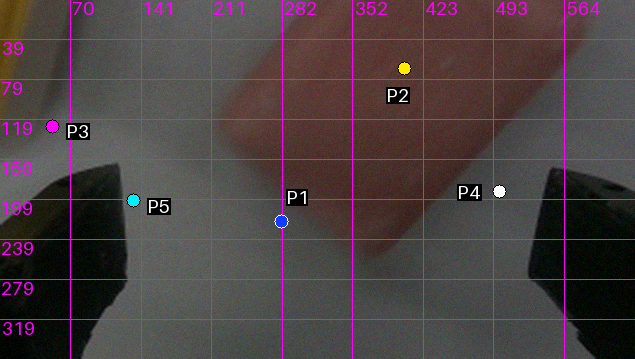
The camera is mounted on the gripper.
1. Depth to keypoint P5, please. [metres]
0.144 metres
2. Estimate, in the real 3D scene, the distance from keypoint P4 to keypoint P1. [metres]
0.062 metres
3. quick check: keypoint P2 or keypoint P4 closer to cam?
Keypoint P2
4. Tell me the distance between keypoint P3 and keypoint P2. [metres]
0.100 metres
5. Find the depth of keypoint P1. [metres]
0.147 metres
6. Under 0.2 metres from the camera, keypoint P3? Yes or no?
Yes
